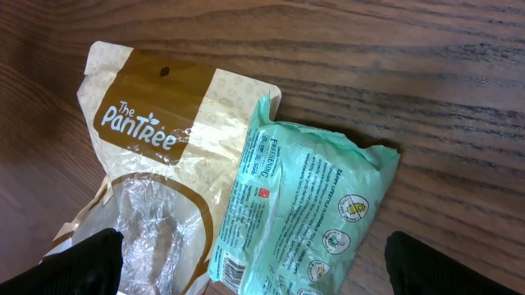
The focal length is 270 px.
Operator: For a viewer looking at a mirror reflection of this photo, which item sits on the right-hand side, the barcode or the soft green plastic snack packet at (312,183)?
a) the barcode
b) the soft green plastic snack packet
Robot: a)
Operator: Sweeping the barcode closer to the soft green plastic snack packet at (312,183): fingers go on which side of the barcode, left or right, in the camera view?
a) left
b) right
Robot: a)
